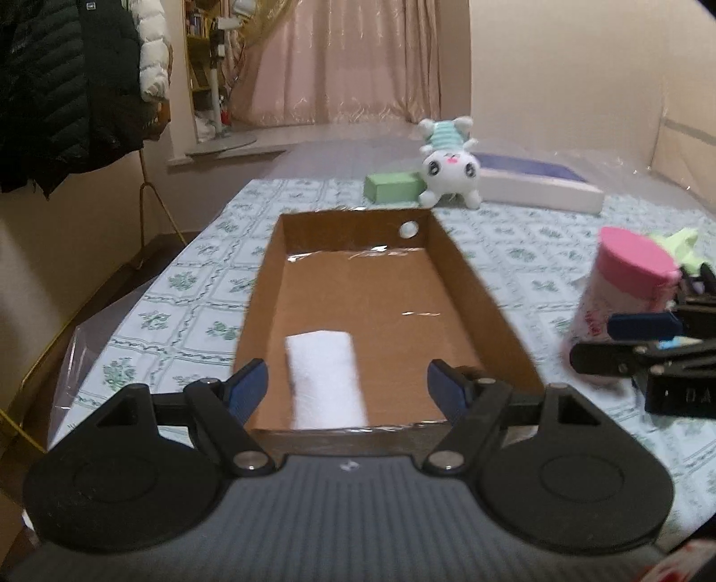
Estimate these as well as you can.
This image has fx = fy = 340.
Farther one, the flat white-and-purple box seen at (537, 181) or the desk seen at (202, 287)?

The flat white-and-purple box.

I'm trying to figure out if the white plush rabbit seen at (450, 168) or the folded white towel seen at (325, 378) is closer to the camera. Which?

The folded white towel.

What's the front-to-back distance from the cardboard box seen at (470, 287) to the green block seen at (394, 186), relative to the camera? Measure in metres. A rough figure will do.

About 0.33 m.

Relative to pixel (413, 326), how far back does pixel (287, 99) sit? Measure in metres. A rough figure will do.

About 1.64 m.

